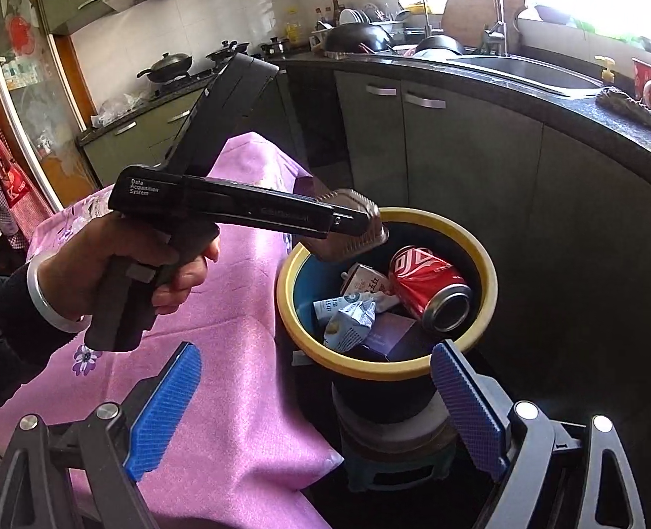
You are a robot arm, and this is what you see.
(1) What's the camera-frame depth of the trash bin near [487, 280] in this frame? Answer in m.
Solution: 0.285 m.
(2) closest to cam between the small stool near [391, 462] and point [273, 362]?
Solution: Point [273, 362].
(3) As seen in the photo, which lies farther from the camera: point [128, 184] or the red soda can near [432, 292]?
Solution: The red soda can near [432, 292].
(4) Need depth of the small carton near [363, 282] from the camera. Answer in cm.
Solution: 39.6 cm.
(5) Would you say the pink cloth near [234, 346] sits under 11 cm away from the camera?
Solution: No.
